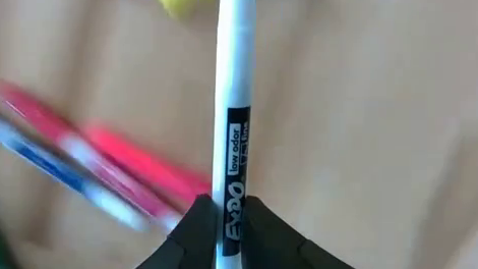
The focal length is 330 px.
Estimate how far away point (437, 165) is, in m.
0.160
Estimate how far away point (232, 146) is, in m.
0.088
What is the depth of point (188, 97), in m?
0.169
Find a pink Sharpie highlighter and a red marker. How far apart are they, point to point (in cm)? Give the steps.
Pink Sharpie highlighter: at (49, 123), depth ≈ 17.2 cm
Red marker: at (177, 180), depth ≈ 16.9 cm
Gap in the image plane ≈ 7.4 cm
Depth gap = 17.2 − 16.9 = 0.3 cm
Total distance = √(gap in the image plane² + depth gap²) = √(7.4² + 0.3²) = 7.4 cm
